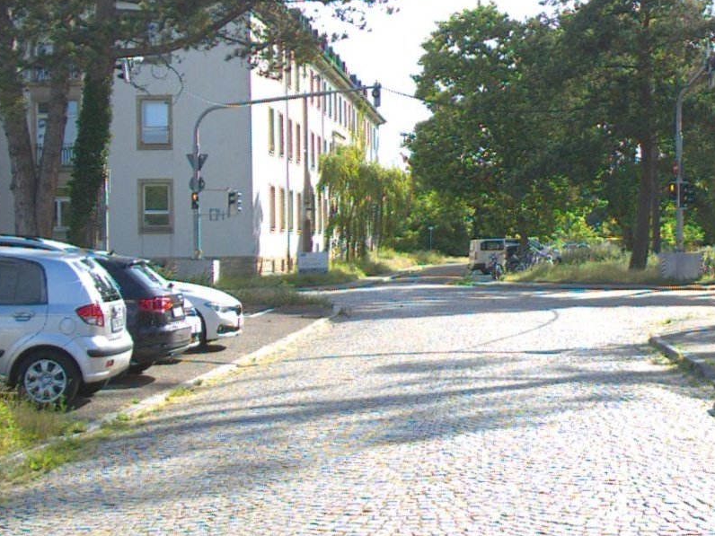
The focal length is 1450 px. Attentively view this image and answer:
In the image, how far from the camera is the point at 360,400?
47.8ft

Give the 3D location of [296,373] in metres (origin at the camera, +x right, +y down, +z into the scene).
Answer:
(-0.74, 1.24, 18.29)

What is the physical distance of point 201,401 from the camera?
51.2ft

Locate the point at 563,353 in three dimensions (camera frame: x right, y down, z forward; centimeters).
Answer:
(289, 114, 2023)

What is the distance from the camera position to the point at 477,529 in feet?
25.3

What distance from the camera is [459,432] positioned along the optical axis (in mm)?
11807

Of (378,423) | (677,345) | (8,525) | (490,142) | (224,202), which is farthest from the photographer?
(490,142)

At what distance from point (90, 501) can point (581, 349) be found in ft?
41.7

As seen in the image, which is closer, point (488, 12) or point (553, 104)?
point (553, 104)

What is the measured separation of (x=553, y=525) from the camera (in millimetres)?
7780

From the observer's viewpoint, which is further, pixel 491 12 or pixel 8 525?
pixel 491 12

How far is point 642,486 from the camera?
8896 mm

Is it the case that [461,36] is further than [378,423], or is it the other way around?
[461,36]

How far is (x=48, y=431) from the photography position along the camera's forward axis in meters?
12.4

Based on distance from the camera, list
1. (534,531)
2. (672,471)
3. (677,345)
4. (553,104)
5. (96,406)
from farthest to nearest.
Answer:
(553,104) > (677,345) > (96,406) > (672,471) > (534,531)

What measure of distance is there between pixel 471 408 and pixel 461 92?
203 ft

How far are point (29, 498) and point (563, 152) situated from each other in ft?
157

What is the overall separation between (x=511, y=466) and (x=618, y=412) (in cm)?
348

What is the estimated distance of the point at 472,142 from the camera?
69.0 m

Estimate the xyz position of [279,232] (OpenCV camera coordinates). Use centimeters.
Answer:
(-370, -159, 7080)

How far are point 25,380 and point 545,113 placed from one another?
46705 millimetres

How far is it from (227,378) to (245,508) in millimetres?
10241

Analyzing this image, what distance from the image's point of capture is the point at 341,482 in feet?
30.7
